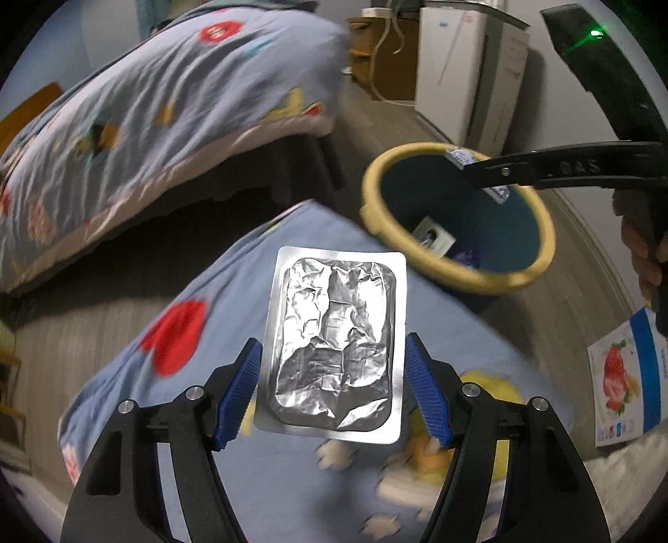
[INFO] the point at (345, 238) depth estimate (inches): 11
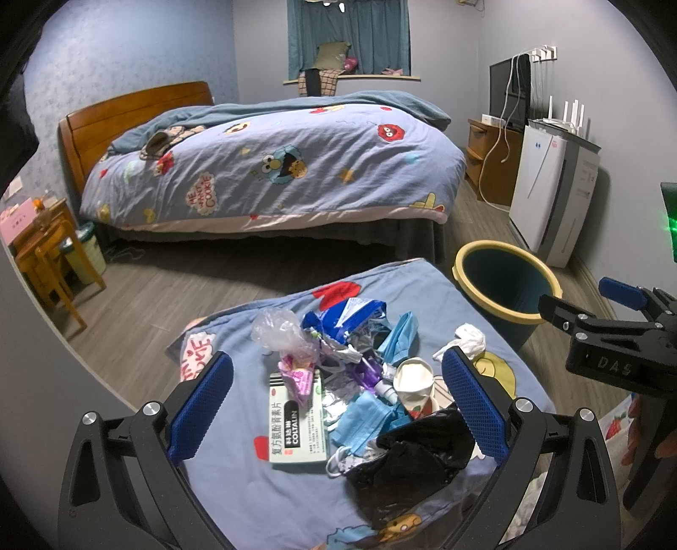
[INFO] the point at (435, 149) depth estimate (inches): 22
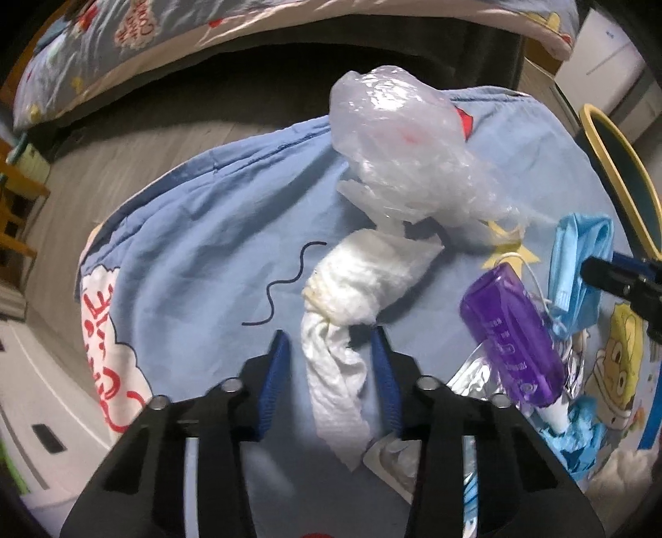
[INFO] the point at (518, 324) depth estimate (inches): 4
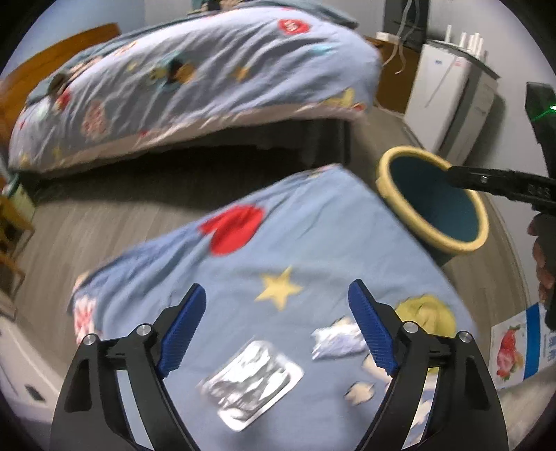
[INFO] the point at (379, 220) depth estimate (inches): 12
